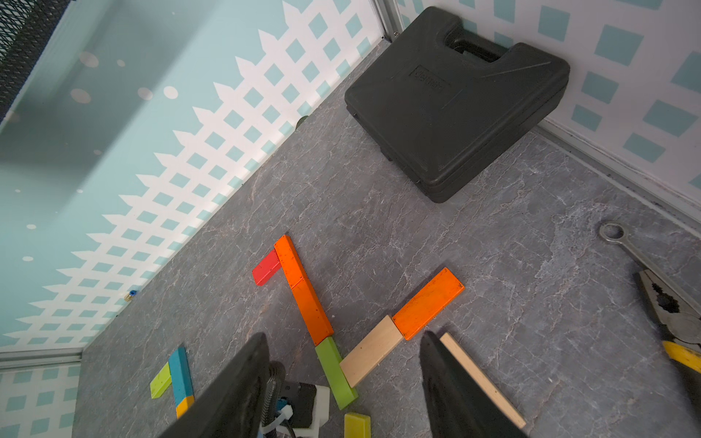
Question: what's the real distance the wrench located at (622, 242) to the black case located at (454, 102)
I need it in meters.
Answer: 0.212 m

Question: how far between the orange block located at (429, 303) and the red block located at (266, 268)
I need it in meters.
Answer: 0.281 m

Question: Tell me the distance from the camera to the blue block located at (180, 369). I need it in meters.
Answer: 0.460 m

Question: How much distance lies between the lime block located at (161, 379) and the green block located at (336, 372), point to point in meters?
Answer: 0.392 m

